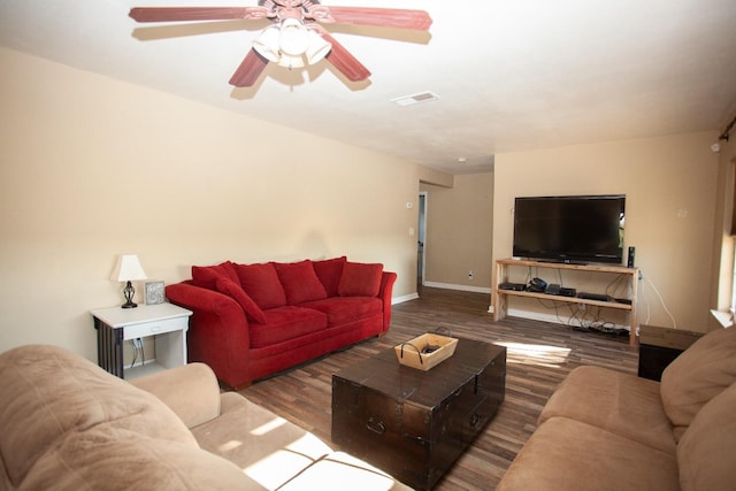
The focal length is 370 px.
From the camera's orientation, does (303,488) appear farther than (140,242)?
No

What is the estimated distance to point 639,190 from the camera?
456 cm

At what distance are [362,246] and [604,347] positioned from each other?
10.8ft

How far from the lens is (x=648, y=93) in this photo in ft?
9.97

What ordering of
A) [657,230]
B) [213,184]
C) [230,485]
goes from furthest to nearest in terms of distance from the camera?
[657,230], [213,184], [230,485]

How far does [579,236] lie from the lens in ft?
15.5

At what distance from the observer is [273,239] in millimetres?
4273

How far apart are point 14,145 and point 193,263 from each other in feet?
5.03

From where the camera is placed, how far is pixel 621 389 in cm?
192

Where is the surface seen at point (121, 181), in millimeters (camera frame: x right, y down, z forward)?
(-2046, -534, 3029)

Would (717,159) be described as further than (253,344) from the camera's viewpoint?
Yes

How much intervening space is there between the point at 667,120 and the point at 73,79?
5402mm

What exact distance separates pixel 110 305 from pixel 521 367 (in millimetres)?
3649

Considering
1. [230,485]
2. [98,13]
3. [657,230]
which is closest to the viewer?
[230,485]

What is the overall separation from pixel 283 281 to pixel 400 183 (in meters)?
3.11

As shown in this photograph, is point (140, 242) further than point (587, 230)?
No

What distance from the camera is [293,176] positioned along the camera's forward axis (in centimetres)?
445

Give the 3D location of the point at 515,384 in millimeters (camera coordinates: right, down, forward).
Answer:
(1231, 1159, 3043)

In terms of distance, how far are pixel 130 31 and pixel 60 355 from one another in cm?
207

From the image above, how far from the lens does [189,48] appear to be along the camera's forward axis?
2.41m

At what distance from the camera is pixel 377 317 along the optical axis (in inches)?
166

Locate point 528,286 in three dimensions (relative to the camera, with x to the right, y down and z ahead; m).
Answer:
(2.22, 0.57, 5.06)

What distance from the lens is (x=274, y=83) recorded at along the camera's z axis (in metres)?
2.97
